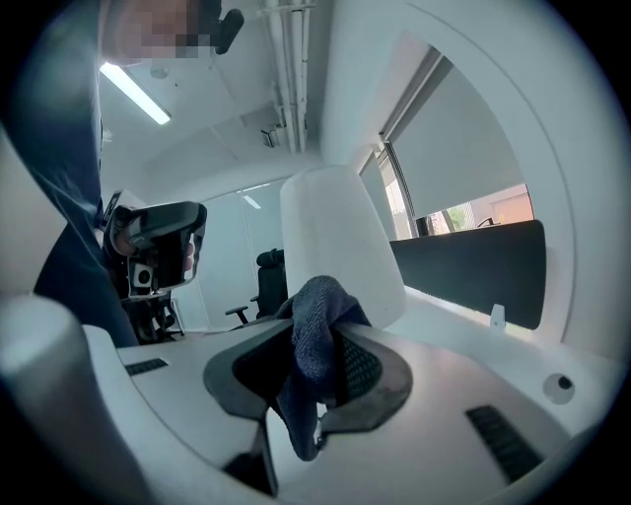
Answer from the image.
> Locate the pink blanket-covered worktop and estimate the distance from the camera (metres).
not found
